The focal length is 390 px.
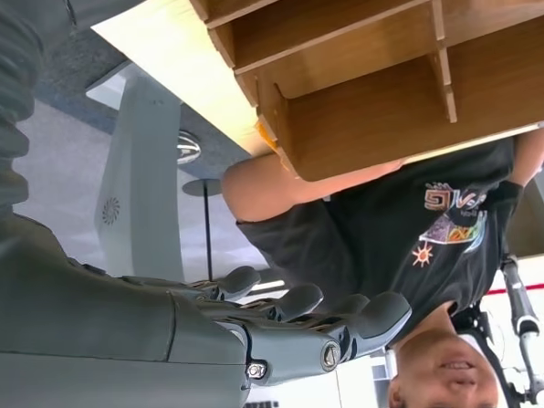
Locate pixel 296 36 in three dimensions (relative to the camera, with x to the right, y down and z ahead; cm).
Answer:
(1.2, -8.2, 19.3)

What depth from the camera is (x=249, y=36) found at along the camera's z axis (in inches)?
8.04

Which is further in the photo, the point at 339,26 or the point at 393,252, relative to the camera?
the point at 393,252

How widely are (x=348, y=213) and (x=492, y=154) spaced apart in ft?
0.923

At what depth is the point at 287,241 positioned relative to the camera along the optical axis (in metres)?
0.605

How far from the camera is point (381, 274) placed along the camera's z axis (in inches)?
26.60

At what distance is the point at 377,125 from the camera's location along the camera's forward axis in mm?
245

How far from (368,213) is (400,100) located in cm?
44.7

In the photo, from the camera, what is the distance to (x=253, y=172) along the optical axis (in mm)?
506

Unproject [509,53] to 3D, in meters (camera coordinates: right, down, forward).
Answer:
(0.138, -0.087, 0.221)

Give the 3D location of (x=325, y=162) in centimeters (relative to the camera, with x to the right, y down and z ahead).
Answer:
(3.5, -2.6, 25.4)

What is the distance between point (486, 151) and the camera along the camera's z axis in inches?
26.76

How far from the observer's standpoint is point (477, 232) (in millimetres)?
762

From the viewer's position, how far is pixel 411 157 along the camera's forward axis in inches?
9.20

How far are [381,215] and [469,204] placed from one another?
18.9 centimetres

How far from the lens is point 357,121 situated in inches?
9.88

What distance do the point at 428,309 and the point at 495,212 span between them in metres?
0.279

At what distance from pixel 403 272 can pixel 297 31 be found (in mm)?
581

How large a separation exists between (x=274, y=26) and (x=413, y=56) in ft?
0.315
